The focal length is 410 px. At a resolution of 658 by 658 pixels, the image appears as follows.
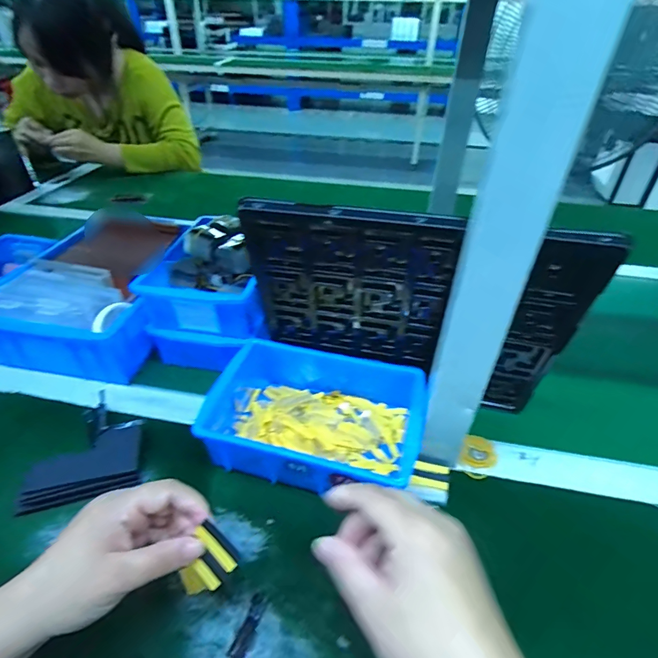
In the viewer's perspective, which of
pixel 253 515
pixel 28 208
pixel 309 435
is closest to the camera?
pixel 253 515

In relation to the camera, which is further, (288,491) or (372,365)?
(372,365)

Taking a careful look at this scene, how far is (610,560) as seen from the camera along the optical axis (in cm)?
34.0

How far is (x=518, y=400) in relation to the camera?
453mm

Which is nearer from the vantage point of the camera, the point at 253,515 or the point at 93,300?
the point at 253,515

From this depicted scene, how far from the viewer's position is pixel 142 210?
3.190 ft

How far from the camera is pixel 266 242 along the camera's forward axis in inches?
14.06

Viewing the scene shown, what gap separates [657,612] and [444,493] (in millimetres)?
171

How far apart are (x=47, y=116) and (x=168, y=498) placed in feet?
4.13

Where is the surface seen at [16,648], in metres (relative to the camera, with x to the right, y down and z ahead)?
(-0.175, 0.179, 0.228)

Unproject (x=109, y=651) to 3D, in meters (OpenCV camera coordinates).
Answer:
(-0.149, 0.219, 0.277)

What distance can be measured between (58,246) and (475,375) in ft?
1.99

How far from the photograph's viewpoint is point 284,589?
0.32m

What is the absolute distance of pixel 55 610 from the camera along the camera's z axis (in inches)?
9.14

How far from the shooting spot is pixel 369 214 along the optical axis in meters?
0.32

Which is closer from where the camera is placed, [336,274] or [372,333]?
[336,274]

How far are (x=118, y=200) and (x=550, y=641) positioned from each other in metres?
1.13

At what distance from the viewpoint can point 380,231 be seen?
32.9 centimetres

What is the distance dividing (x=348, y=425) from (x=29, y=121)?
119.9 cm

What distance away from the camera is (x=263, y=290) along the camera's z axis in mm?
426

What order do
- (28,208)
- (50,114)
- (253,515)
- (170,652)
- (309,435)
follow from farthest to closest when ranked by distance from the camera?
(50,114) → (28,208) → (309,435) → (253,515) → (170,652)

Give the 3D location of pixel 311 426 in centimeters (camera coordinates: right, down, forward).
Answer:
(-1.8, 10.2, 42.7)

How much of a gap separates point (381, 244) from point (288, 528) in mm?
260
